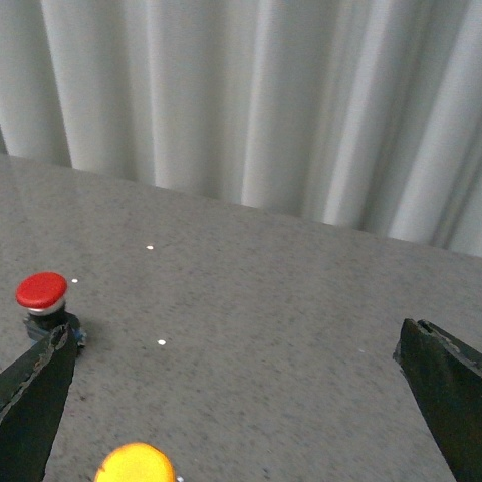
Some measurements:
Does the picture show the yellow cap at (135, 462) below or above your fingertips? below
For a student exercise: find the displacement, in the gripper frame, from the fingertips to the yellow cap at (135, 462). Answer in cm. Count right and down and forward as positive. -3.7, 12.7, 4.4
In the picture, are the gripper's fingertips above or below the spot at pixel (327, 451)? above
